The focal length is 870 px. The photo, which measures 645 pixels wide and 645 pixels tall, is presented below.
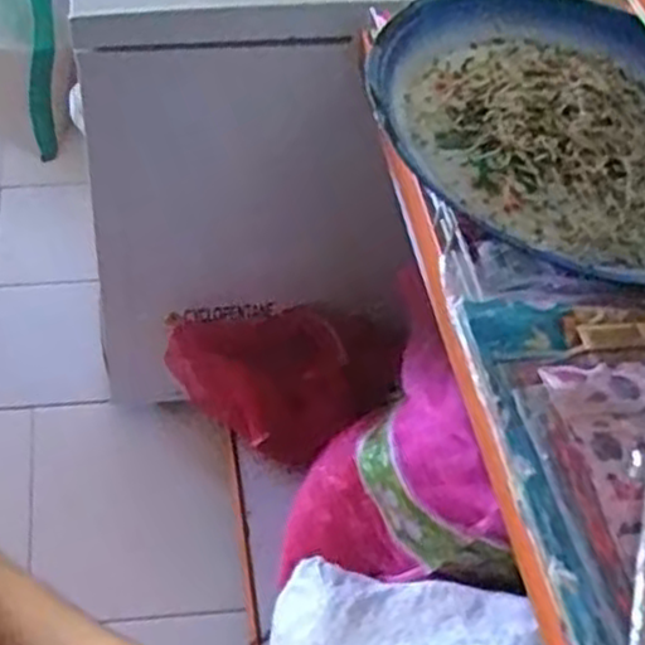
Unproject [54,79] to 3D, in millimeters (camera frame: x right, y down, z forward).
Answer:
(-562, -511, 1764)

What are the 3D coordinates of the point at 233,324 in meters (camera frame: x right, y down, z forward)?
(-0.142, 0.003, 1.369)

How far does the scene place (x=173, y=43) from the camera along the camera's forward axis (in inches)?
38.75

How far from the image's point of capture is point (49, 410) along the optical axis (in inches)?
61.14

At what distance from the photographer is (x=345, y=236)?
126.3 centimetres

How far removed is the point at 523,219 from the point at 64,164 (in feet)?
4.40

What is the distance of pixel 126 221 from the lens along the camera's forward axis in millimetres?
1275

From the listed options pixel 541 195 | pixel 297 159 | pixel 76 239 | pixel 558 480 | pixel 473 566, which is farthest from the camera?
pixel 76 239

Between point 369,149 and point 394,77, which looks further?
point 369,149

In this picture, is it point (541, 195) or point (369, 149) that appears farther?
point (369, 149)

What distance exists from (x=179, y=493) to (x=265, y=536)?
26.0 cm

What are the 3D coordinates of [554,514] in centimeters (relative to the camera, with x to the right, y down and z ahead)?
(14.6, 12.2, 58.6)

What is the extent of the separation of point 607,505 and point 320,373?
803 millimetres

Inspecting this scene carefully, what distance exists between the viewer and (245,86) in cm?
106.8

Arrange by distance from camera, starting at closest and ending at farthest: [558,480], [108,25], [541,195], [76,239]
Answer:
[558,480]
[541,195]
[108,25]
[76,239]

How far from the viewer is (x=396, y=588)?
105.4 cm

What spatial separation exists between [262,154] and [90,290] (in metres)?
0.75

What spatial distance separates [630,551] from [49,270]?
143.6 cm

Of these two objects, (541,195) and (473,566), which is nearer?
(541,195)

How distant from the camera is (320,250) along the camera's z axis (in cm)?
128.3

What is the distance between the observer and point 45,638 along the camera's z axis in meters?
0.34

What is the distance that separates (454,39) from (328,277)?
1.613 ft

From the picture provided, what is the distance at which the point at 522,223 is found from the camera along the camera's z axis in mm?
767
